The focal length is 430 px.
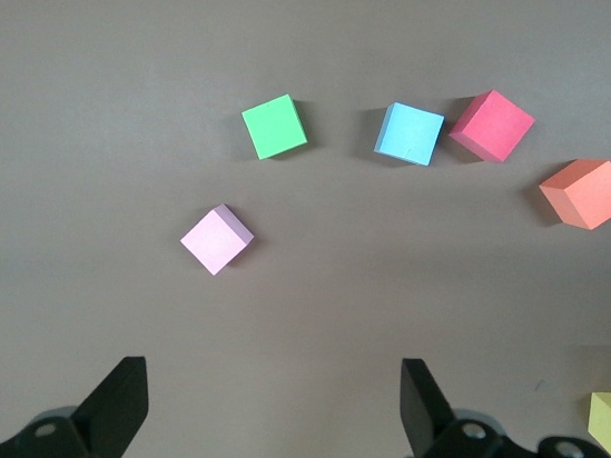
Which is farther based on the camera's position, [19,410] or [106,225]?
[19,410]

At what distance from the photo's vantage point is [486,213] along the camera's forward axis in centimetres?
57.8

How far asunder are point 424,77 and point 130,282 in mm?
491

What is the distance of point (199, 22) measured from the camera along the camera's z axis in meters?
0.549

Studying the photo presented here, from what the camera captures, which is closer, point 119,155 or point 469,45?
point 469,45

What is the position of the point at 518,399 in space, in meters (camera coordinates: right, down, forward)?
(0.305, 0.245, 0.623)

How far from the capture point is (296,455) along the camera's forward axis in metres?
0.651

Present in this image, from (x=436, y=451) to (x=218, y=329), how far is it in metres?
0.554

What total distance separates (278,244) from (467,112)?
0.298 meters

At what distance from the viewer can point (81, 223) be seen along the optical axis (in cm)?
60.2

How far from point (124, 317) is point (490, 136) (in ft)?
1.801

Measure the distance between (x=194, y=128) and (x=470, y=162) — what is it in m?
0.369

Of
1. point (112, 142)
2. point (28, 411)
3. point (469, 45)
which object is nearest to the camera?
point (469, 45)

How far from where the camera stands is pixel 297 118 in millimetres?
509

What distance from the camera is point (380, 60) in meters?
0.549

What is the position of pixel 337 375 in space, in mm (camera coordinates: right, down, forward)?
(46, 211, 626)

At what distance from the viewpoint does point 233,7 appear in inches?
21.40

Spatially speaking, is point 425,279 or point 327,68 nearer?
point 327,68

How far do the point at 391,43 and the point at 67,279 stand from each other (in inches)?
21.80

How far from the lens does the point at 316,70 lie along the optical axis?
554mm

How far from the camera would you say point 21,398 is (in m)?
0.652

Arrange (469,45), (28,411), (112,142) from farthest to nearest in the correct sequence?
(28,411) → (112,142) → (469,45)

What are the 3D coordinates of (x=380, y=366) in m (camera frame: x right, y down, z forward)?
(0.107, 0.197, 0.621)
